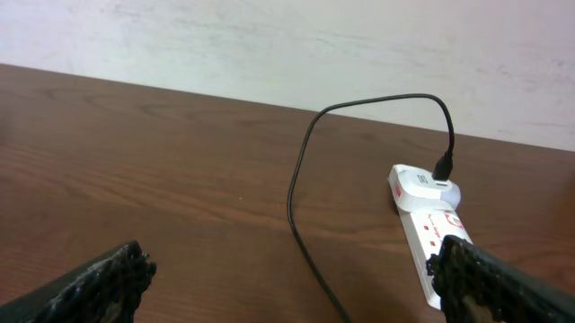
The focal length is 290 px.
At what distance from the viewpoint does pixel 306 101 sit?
0.610 m

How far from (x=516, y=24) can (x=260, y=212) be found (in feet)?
1.738

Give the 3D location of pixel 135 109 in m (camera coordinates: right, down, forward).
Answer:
(-0.283, -0.096, 0.549)

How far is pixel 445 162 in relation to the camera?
13.51 inches

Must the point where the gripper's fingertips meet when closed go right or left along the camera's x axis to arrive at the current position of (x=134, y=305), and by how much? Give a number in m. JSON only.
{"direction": "left", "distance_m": 0.046}

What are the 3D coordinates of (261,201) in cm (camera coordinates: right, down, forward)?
(-2.8, 5.1, 36.0)

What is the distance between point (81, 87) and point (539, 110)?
3.044 feet

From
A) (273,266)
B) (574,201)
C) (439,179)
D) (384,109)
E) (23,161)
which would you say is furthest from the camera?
(384,109)

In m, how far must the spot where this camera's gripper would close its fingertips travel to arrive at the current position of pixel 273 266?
0.200

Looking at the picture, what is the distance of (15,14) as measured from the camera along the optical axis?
596 mm

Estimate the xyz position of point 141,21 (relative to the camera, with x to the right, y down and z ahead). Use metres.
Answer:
(-0.282, -0.272, 0.569)

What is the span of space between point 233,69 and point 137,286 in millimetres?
555

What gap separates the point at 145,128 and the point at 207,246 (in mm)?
285

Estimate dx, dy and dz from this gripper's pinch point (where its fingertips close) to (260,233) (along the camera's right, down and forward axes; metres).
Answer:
(-0.026, 0.045, 0.222)

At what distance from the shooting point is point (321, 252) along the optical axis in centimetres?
30.3

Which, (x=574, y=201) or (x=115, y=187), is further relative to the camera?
(x=574, y=201)

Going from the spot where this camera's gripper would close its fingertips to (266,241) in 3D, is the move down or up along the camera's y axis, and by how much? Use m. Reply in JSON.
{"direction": "down", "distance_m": 0.052}

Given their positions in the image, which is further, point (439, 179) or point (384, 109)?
point (384, 109)

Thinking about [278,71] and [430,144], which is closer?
[430,144]

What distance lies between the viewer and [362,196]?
0.388 m

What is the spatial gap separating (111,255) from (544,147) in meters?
0.771

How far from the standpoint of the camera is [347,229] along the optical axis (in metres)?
0.335

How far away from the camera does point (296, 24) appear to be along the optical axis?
534 millimetres

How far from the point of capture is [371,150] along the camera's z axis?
0.494m

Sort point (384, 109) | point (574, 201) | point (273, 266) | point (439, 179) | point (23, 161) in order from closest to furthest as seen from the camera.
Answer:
point (273, 266) < point (439, 179) < point (23, 161) < point (574, 201) < point (384, 109)

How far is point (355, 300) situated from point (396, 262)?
0.229 ft

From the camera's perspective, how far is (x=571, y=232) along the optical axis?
38.2cm
